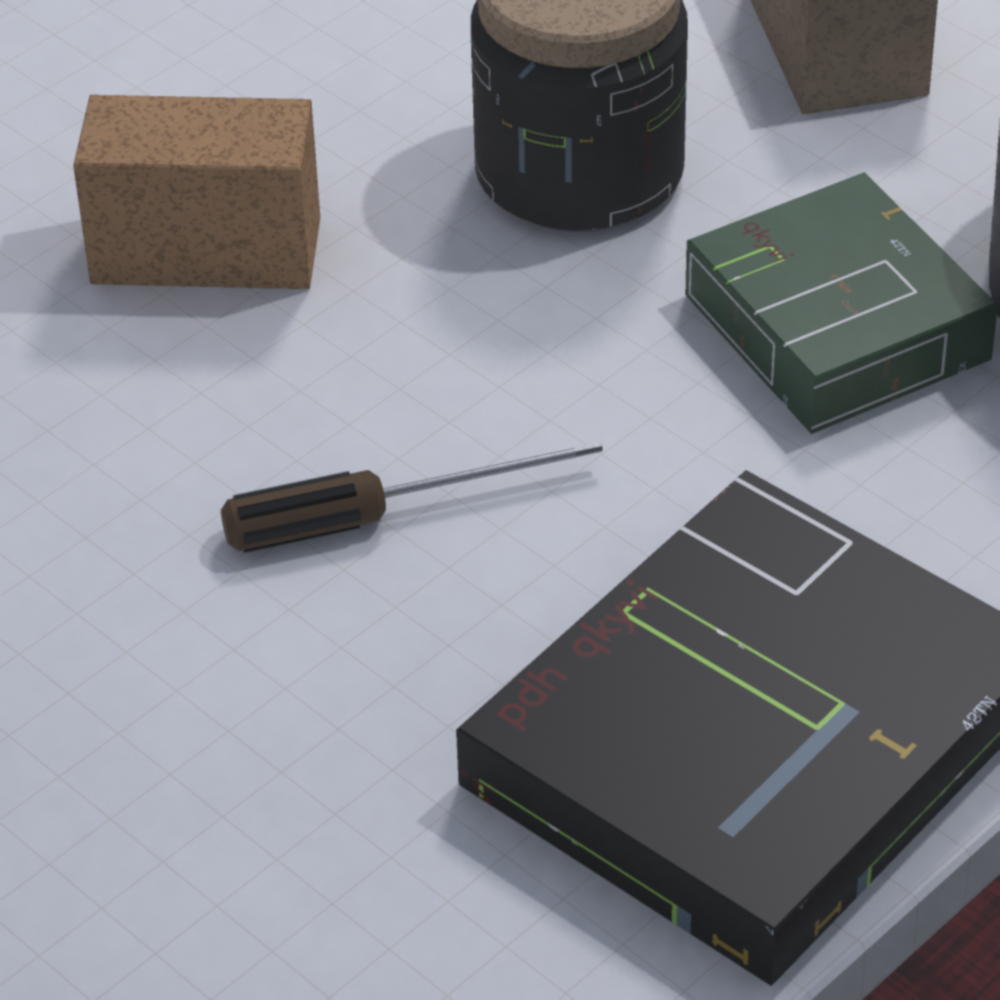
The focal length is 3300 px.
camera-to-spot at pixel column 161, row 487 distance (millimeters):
1181
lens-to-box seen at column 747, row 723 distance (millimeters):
1058
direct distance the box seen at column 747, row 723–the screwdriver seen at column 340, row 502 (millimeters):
178
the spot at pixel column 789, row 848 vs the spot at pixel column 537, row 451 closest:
spot at pixel column 789, row 848
